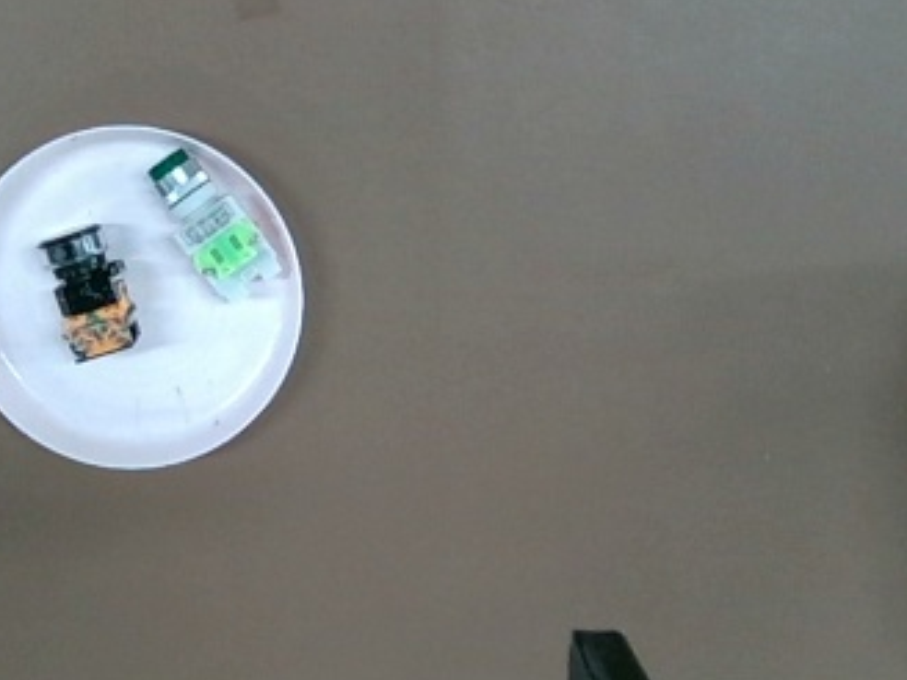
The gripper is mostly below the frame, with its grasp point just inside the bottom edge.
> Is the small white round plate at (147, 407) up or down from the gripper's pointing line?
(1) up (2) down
(2) down
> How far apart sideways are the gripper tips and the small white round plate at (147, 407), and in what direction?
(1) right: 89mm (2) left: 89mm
(2) left: 89mm
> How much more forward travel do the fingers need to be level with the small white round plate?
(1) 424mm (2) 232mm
(1) 424mm
